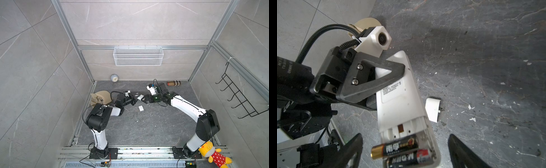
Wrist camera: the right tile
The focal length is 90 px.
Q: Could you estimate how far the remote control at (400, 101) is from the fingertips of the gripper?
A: roughly 1.3 in
